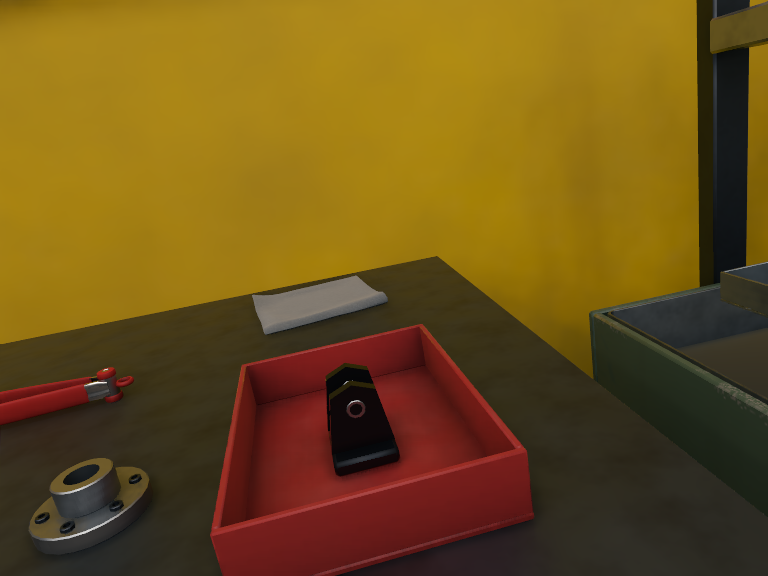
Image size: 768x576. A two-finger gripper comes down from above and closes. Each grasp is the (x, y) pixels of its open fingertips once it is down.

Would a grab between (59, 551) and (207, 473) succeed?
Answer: No

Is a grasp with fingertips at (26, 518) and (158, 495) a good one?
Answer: Yes

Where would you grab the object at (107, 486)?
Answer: [[8, 548], [167, 472]]

